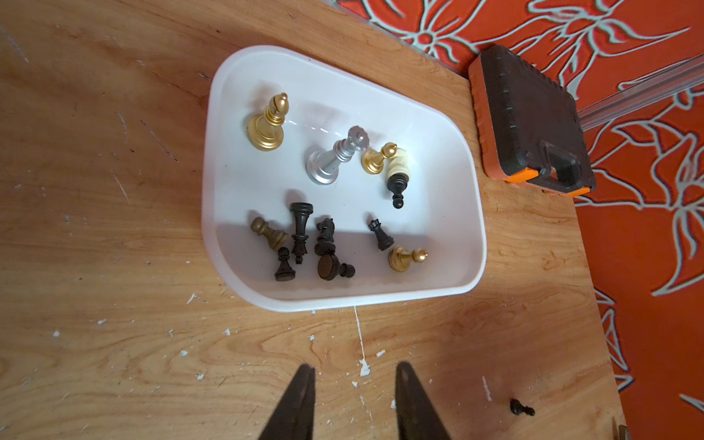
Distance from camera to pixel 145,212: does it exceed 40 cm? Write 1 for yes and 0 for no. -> 0
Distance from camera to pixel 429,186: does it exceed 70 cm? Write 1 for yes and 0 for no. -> 0
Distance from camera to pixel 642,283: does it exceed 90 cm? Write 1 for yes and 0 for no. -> 0
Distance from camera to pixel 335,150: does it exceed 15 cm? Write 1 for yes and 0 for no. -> 1
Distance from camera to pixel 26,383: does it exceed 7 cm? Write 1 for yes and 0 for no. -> 1
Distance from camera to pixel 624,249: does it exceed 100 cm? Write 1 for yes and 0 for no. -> 0
